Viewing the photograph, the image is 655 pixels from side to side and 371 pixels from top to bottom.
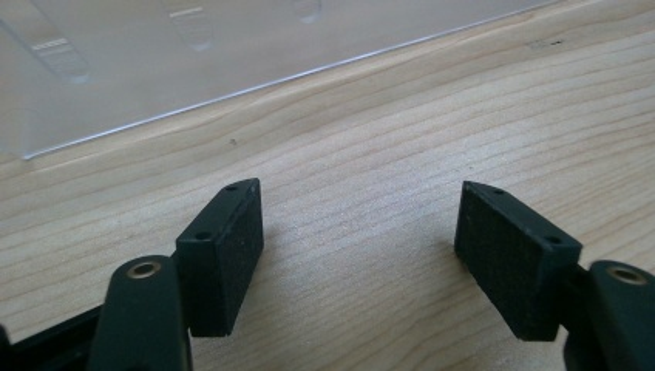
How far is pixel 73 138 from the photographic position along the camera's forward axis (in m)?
0.175

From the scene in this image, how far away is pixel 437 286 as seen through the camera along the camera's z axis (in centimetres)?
14.8

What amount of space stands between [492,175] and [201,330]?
154 millimetres

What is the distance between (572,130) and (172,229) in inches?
8.58

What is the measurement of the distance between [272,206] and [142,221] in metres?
0.062

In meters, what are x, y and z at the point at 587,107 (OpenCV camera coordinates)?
(0.151, -0.046, 0.193)

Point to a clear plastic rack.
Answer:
(192, 53)

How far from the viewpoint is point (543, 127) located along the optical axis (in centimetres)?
18.7

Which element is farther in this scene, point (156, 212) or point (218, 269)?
point (156, 212)

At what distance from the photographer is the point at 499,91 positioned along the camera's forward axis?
199 millimetres

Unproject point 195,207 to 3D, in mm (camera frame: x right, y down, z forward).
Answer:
(-64, 11, 162)

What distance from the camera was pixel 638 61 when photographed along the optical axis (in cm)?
21.0

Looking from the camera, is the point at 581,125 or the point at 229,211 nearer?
the point at 229,211

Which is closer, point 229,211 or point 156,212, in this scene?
point 229,211

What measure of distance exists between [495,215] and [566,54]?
17.9 centimetres

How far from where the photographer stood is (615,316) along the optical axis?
0.200 feet

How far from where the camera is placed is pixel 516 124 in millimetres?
188

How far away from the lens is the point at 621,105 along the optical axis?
194mm
